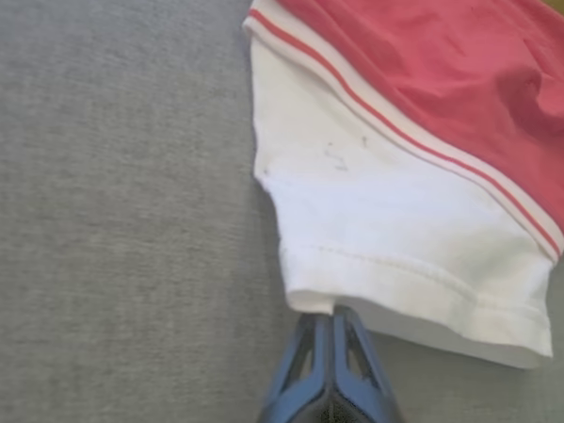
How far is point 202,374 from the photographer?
0.371ft

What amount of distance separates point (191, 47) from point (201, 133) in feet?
0.115

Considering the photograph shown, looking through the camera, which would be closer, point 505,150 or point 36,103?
point 36,103

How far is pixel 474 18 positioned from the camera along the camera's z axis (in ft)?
0.836

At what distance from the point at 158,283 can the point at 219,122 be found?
59mm

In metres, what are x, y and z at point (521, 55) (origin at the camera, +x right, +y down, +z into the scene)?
(0.123, -0.081, 0.237)

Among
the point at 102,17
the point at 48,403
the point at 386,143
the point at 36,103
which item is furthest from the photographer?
the point at 386,143

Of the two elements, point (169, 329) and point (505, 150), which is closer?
point (169, 329)

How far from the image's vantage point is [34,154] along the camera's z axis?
121 mm

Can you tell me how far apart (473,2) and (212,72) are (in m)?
0.177

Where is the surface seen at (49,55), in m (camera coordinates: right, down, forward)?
(-0.063, -0.042, 0.137)

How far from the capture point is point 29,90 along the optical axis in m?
0.129

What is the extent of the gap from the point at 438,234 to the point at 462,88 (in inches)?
3.70

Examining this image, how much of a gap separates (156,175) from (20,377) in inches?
2.40

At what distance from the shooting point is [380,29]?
214mm

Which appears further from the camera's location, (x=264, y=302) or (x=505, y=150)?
(x=505, y=150)

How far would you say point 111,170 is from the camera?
128 millimetres

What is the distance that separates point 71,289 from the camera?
10.9 cm

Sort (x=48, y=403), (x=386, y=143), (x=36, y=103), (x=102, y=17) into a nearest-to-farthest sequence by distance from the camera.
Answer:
(x=48, y=403)
(x=36, y=103)
(x=102, y=17)
(x=386, y=143)

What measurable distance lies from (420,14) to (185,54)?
12.9 centimetres

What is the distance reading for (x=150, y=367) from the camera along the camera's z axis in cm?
10.8

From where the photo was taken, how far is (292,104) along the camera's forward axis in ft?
0.562

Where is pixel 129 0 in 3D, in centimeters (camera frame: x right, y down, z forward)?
(-4.8, -6.7, 16.3)
